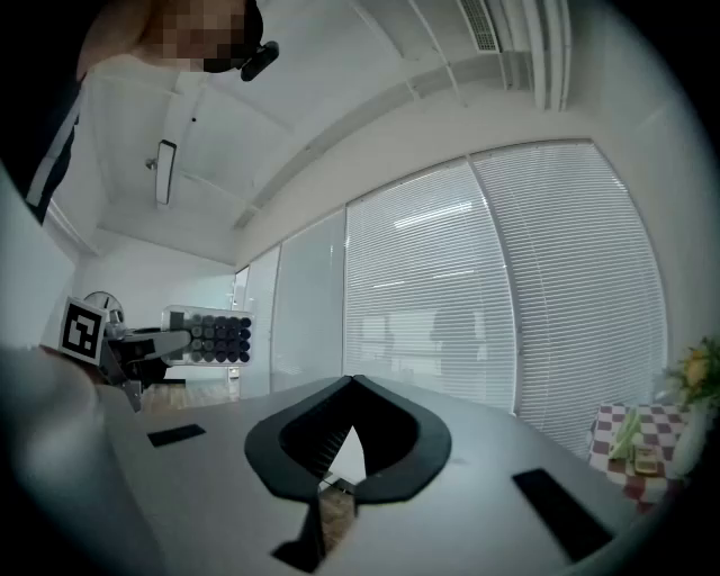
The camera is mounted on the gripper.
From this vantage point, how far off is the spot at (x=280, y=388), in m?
1.413m

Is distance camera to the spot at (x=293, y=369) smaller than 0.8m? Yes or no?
no

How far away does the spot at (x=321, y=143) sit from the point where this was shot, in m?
1.704m

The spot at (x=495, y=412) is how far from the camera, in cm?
57.8cm

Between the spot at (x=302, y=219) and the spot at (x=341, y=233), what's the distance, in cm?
69.2cm

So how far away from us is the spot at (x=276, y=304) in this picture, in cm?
171.7cm

